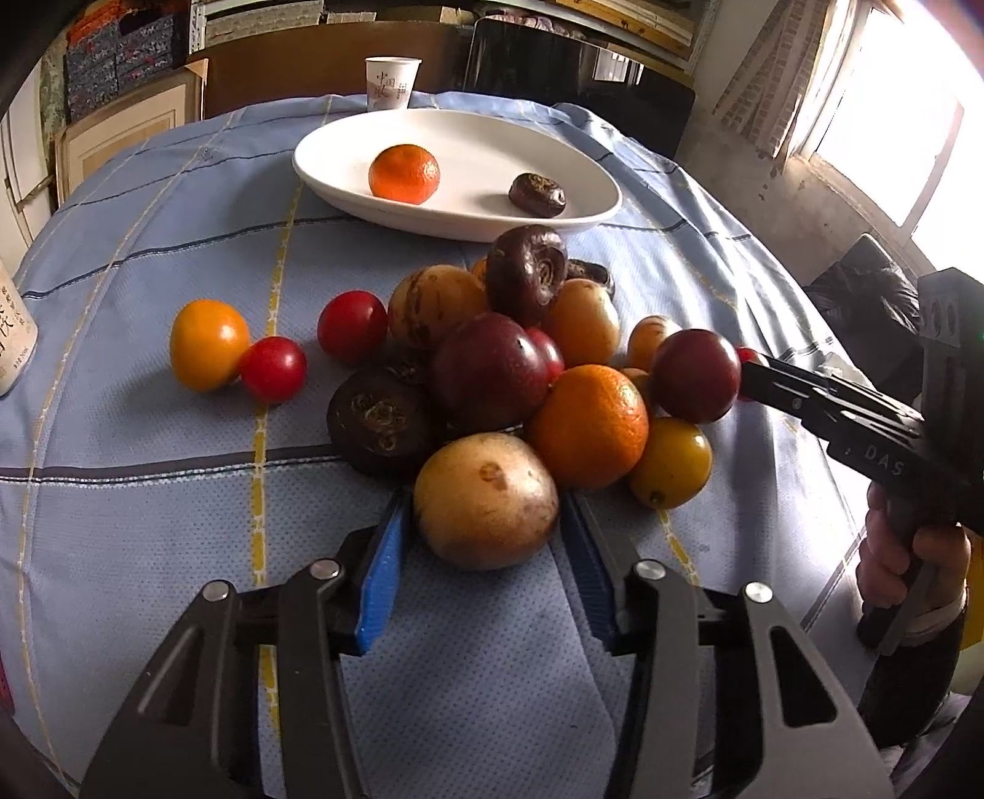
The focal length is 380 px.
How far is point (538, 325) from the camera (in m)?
0.152
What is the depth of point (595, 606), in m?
0.075
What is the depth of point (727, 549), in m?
0.136
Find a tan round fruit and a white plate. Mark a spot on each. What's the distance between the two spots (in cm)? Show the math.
Tan round fruit: pixel (486, 500), depth ~ 10.0 cm
White plate: pixel (480, 153), depth ~ 31.2 cm
Difference in the image plane ~ 27.2 cm
Depth difference = 31.2 - 10.0 = 21.2 cm
Distance = sqrt(difference in the image plane**2 + depth difference**2) = sqrt(27.2**2 + 21.2**2) = 34.5 cm
